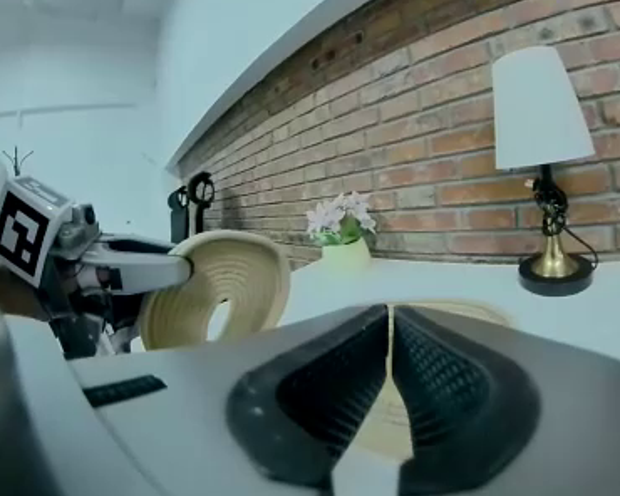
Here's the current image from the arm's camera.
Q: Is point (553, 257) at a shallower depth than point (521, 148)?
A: No
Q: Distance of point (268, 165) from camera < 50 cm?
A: No
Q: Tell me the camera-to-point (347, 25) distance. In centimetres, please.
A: It's about 55.4 cm away.
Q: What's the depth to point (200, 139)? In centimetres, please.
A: The depth is 183.3 cm.
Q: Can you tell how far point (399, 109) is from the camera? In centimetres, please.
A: It's roughly 52.7 cm from the lens.
